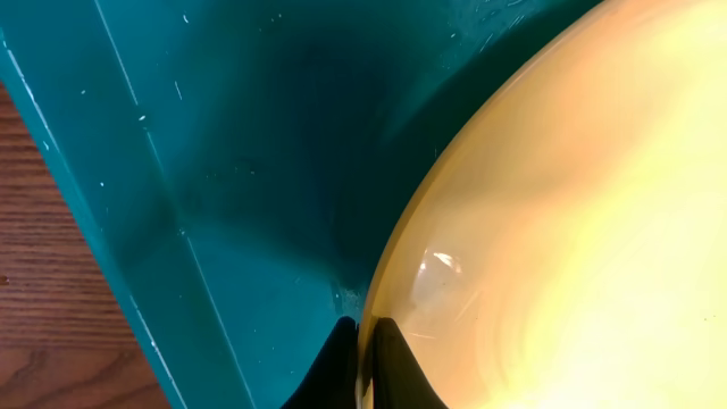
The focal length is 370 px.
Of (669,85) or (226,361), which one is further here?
(226,361)

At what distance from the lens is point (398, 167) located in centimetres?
9.3

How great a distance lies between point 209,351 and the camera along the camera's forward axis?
116 mm

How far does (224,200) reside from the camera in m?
0.099

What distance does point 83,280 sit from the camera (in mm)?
113

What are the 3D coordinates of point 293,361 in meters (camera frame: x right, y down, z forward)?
(-0.024, 0.052, 0.122)

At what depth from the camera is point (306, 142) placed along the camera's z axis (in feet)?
0.302

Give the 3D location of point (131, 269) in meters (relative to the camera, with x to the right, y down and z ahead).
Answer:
(-0.060, 0.016, 0.093)

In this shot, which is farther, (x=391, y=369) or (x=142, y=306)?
(x=142, y=306)

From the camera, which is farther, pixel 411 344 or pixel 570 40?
pixel 411 344

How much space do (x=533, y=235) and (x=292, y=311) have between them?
73 millimetres

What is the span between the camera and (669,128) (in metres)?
0.086

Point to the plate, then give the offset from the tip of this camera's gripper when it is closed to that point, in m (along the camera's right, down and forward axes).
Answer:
(568, 228), offset (0.054, -0.028, 0.001)

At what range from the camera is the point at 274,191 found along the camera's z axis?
0.319ft

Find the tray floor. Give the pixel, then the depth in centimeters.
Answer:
(228, 170), 9.5 centimeters

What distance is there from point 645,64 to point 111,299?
15.9 centimetres

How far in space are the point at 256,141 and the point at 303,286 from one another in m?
0.045

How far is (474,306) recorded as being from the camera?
10.1cm

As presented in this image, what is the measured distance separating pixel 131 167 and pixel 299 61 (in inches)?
1.94
